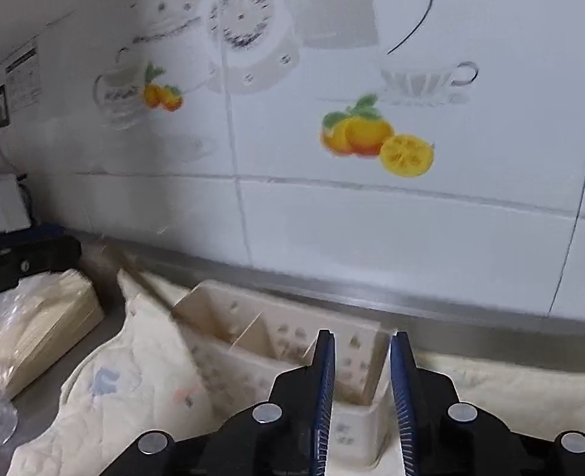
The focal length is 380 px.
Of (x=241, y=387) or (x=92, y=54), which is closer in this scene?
(x=241, y=387)

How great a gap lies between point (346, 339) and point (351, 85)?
0.697 feet

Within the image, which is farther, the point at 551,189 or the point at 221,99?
the point at 221,99

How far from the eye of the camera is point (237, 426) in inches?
2.95

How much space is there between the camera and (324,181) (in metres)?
0.346

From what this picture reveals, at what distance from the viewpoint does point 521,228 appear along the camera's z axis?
27.8 cm

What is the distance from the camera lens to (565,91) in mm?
211

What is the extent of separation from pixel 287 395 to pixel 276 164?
293 millimetres

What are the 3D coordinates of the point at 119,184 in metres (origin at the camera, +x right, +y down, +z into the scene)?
(-0.249, -0.076, 0.492)

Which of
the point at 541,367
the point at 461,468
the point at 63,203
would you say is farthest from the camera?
the point at 63,203

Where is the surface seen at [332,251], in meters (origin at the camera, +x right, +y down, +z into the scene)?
(0.040, 0.014, 0.380)

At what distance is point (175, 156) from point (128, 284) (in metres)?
0.204

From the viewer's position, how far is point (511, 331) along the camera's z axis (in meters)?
0.298

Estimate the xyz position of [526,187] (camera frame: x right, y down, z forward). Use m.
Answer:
(0.189, -0.043, 0.260)

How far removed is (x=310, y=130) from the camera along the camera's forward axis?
0.329m

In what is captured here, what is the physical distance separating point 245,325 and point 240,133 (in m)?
0.189

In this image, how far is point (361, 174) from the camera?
0.326 meters

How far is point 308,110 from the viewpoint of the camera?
12.60 inches

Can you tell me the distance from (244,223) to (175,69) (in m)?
0.188

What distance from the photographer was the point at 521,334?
0.295m

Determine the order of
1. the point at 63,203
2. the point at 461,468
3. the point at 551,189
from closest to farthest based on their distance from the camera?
the point at 461,468 < the point at 551,189 < the point at 63,203

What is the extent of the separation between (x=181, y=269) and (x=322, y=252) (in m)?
0.189

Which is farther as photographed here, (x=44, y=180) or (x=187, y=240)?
(x=44, y=180)
